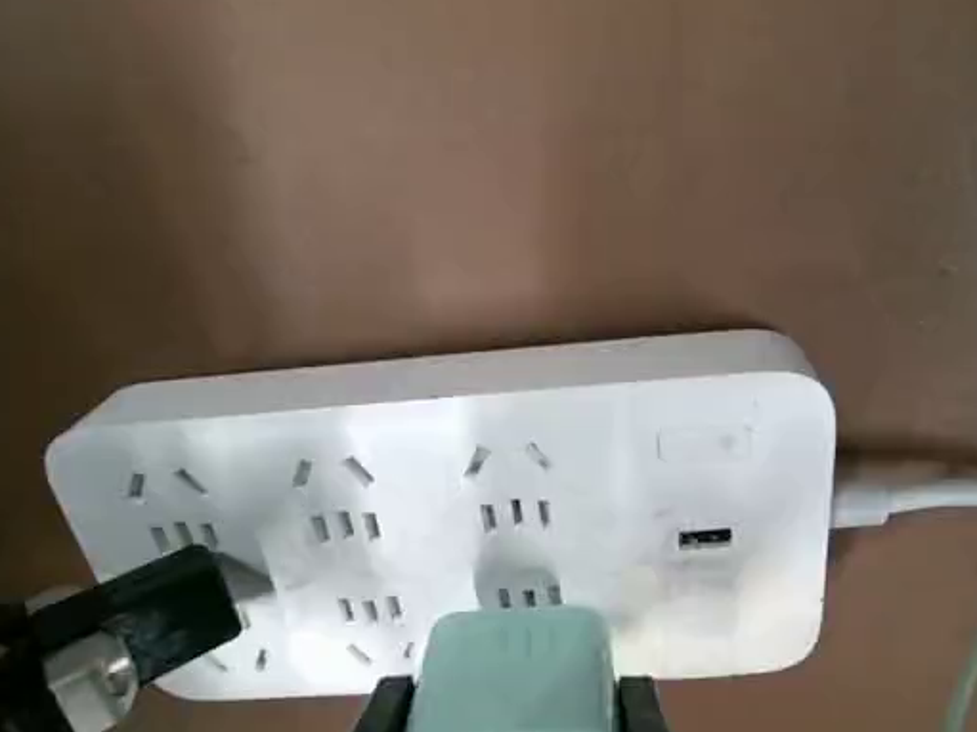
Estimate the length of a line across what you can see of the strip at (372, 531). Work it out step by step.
Real size ~ 18.2 cm
Endpoints: (84, 555), (831, 494)
Apparent size = sqrt((831 - 84)**2 + (555 - 494)**2) = 749 px
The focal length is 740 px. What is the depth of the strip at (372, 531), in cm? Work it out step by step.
Distance from the camera = focal length * real size / apparent size = 740 * 18.2 / 749 = 18.0 cm
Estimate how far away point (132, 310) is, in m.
0.180
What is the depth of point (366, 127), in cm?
16.0
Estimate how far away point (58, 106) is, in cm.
15.9
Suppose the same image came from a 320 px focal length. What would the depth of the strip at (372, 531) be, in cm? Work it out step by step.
Distance from the camera = focal length * real size / apparent size = 320 * 18.2 / 749 = 7.8 cm
